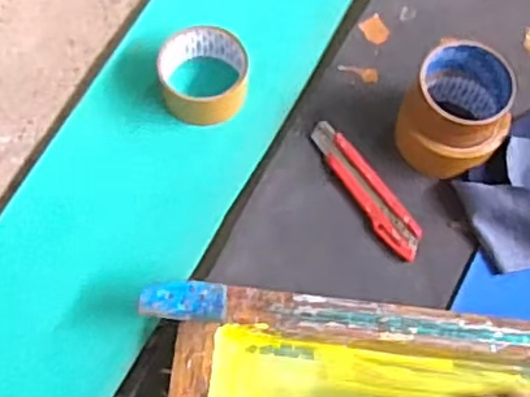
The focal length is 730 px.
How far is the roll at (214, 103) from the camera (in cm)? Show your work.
Opposite edges: (202, 25), (202, 125)
Physical size parallel to the image plane ≈ 9.7 cm
Size in the image = 125 − 25 = 100 px
Depth = focal length × physical size ÷ size in the image = 730 × 9.7 ÷ 100 = 70.8 cm
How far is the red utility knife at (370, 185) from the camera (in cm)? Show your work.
Opposite edges: (313, 128), (416, 254)
Physical size parallel to the image plane ≈ 14.9 cm
Size in the image = √((416 − 313)² + (254 − 128)²) = 163 px
Depth = focal length × physical size ÷ size in the image = 730 × 14.9 ÷ 163 = 66.7 cm
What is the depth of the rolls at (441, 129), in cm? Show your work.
Opposite edges: (455, 39), (454, 176)
Physical size parallel to the image plane ≈ 12.5 cm
Size in the image = √((455 − 454)² + (176 − 39)²) = 137 px
Depth = focal length × physical size ÷ size in the image = 730 × 12.5 ÷ 137 = 66.6 cm
